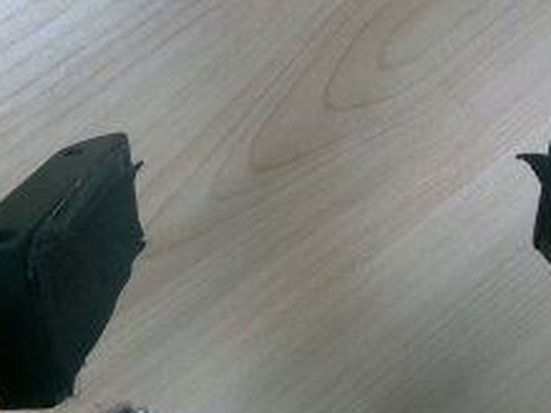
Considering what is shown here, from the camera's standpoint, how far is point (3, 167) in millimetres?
169

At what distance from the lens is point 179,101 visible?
16.8cm

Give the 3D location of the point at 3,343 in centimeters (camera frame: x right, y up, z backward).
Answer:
(-3.6, -1.8, -7.6)

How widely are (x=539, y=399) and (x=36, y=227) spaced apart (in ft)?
0.557

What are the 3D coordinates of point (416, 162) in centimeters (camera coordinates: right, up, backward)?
(4.5, 1.4, -17.2)

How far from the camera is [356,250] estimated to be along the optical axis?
0.569 ft

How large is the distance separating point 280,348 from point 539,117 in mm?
112

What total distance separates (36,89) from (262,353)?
0.107 meters

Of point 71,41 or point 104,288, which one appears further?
point 71,41

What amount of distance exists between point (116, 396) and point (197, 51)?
11.0cm

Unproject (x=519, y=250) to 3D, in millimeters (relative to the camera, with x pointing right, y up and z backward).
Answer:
(80, -14, -175)

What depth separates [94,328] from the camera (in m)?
0.090

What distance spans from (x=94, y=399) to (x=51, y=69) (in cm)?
10.2

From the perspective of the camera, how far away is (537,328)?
0.581 feet

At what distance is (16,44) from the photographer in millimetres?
166

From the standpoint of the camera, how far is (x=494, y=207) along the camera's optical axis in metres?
0.174

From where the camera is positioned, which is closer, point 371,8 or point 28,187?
point 28,187

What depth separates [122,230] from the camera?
100 millimetres

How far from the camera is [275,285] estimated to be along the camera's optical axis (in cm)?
17.4
